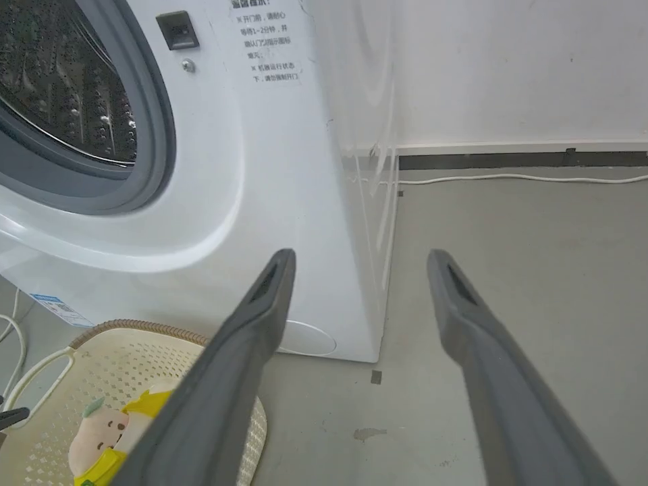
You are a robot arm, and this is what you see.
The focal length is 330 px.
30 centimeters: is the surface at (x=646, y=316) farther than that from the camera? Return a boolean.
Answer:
True
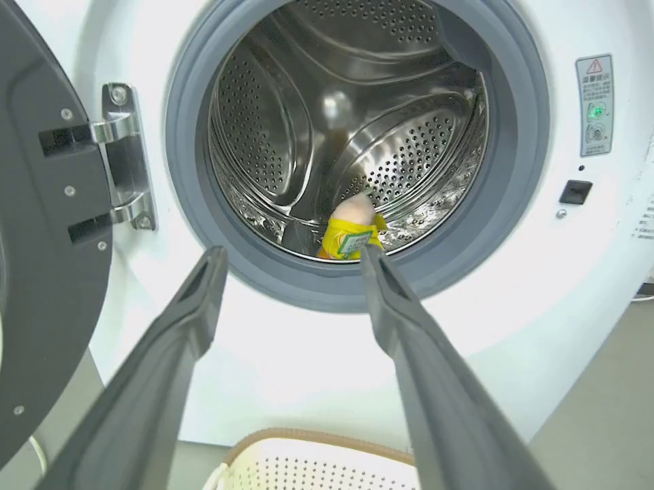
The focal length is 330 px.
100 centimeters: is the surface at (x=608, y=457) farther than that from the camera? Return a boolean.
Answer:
False
